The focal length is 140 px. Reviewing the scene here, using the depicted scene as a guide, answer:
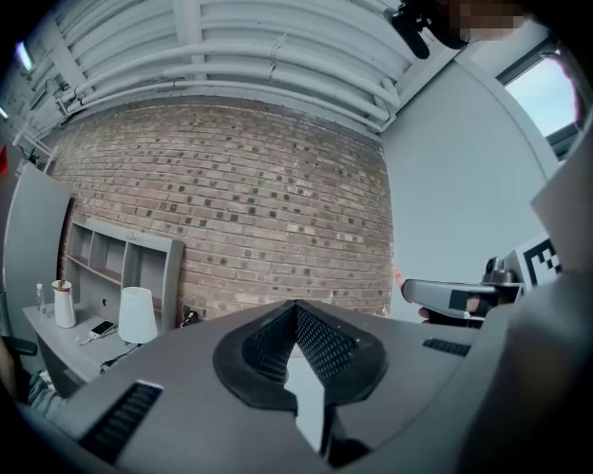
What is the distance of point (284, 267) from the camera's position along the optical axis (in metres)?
0.752

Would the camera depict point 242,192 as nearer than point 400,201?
Yes

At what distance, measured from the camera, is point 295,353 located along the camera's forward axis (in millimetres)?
683

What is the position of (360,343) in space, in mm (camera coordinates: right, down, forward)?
(27, 44, 49)

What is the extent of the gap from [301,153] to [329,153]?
22.6 centimetres

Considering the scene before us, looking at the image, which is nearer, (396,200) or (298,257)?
(298,257)

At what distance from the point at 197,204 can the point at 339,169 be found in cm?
95.4

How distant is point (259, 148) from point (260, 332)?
99.1 cm

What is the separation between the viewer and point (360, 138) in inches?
43.55

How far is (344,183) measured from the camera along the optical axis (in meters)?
0.949

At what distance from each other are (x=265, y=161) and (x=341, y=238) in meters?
0.680

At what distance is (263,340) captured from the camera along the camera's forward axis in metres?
0.064

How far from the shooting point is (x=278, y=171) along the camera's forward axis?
0.822m

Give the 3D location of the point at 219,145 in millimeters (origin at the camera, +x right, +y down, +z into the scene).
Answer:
(-487, -572, 737)

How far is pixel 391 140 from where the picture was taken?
107.7 cm

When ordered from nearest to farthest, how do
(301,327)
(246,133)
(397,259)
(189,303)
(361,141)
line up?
(301,327) → (189,303) → (246,133) → (397,259) → (361,141)

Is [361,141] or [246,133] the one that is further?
[361,141]

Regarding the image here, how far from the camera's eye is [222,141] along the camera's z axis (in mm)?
748

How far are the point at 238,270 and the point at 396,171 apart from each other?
1429 mm

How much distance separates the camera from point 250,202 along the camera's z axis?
0.749 meters

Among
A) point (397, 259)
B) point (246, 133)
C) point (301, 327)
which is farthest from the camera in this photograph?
point (397, 259)

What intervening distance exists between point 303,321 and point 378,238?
3.483 feet

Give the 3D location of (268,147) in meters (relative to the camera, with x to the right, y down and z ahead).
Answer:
(-0.182, -0.582, 0.827)
